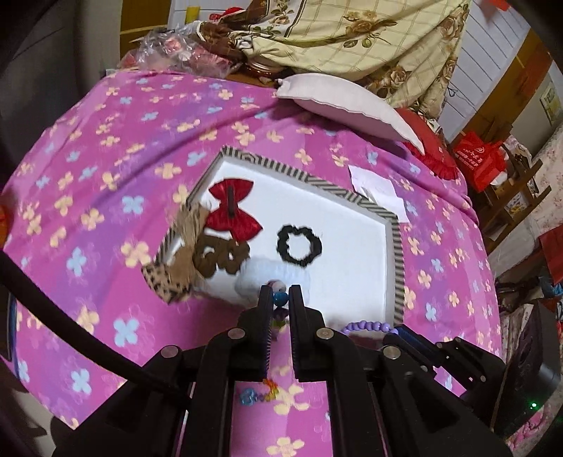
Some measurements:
Pixel (x=157, y=280) is it farther from camera than pixel (x=296, y=69)? Answer in JSON.
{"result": false}
does pixel (x=175, y=242) sit closer to the lens than pixel (x=413, y=206) does
Answer in JSON.
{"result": true}
How far does pixel (x=388, y=228) lie from the point of view of this shot (centimetres)? Answer in JSON.
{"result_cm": 36.9}
Estimate how far from the lens pixel (x=293, y=82) is. Report lengths in centimetres. Answer in JSON.
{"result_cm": 41.8}
Tell me the distance from the camera to pixel (x=426, y=295). Report lengths in centimetres. Answer in JSON.
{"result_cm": 33.8}
